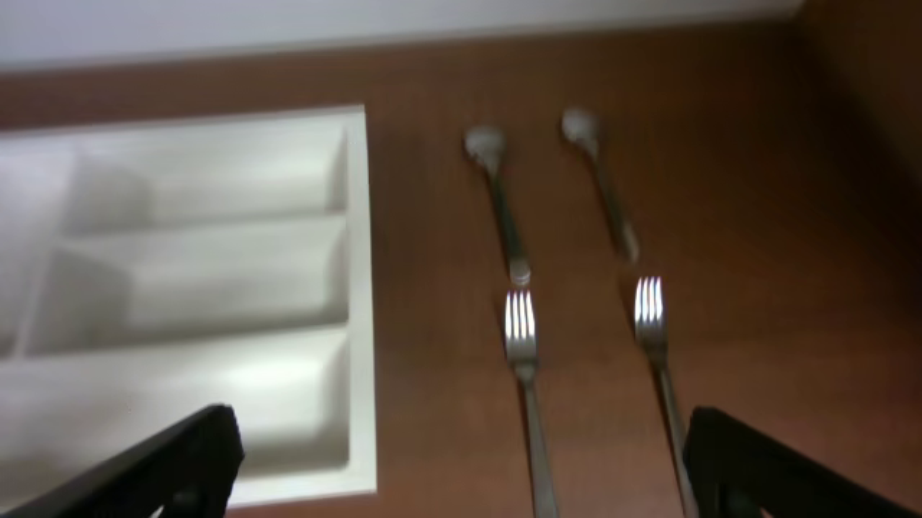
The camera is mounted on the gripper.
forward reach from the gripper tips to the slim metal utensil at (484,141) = 41.5 centimeters.
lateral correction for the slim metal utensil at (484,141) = Right by 2.6 centimeters.
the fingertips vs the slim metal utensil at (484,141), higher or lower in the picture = Lower.
